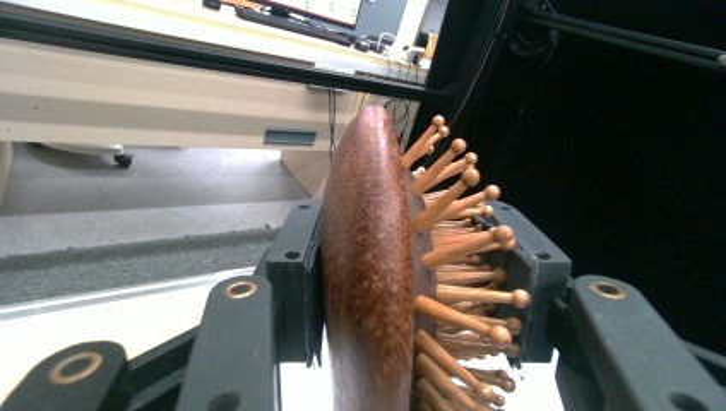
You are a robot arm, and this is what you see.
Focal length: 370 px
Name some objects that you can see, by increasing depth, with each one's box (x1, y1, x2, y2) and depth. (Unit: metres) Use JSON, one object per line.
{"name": "white desk", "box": [0, 269, 562, 411], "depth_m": 0.335}
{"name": "white desk", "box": [0, 0, 426, 200], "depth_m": 0.983}
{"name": "black keyboard", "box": [235, 7, 354, 46], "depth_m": 1.413}
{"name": "office chair", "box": [31, 142, 134, 168], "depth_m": 1.602}

